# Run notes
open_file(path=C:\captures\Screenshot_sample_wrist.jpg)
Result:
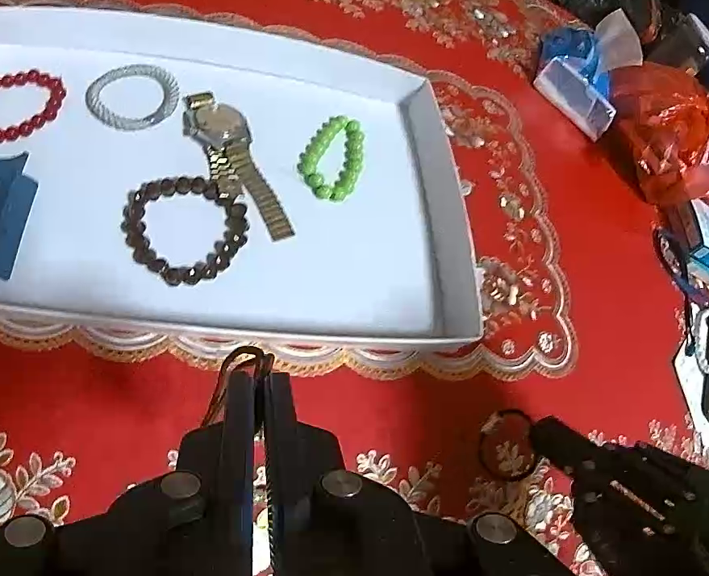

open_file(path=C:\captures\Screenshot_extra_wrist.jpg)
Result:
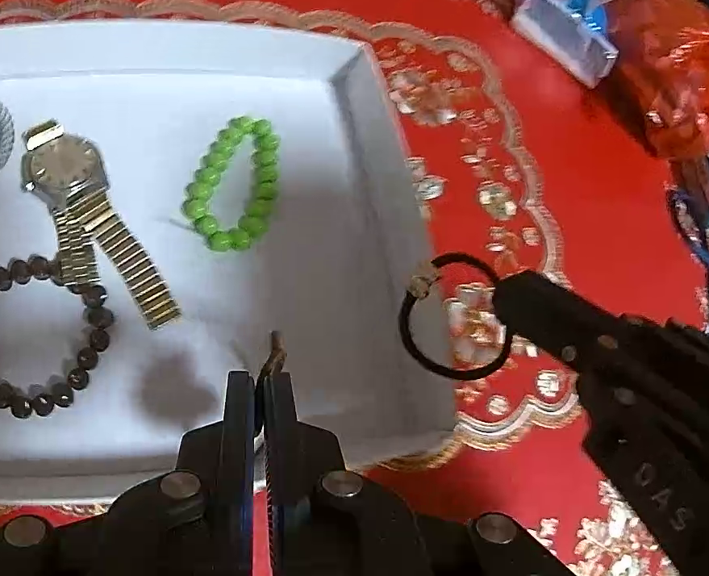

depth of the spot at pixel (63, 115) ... 204 mm.
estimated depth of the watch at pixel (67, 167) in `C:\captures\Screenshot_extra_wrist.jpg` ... 186 mm.
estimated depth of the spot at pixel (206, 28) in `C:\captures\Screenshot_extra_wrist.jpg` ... 217 mm.
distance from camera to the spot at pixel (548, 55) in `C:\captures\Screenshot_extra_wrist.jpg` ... 395 mm.
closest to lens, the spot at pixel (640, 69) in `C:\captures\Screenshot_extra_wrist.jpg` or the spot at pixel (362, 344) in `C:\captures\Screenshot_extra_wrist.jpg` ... The spot at pixel (362, 344) in `C:\captures\Screenshot_extra_wrist.jpg`.
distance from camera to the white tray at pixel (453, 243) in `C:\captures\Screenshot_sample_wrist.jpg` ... 327 mm.
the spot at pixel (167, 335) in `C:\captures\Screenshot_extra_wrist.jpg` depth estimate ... 198 mm.
